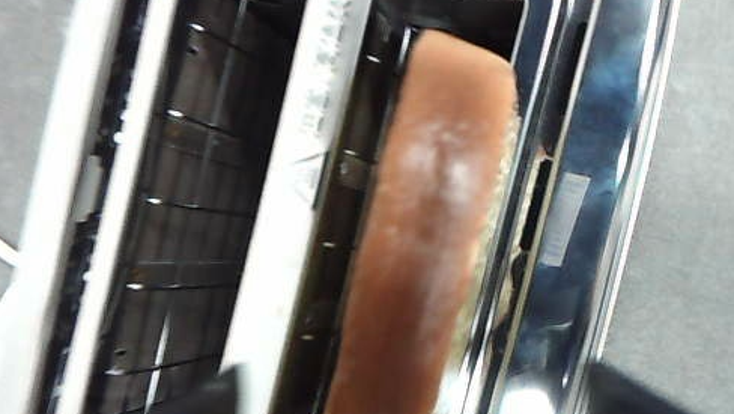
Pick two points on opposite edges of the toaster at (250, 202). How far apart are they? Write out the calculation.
Real size ≈ 15.9 cm
Endpoints: (39, 155), (617, 284)
Size in pixels = sqrt((617 - 39)^2 + (284 - 155)^2) = 592 px
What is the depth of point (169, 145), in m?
0.198
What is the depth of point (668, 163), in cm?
31.8
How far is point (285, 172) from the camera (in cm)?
17.2
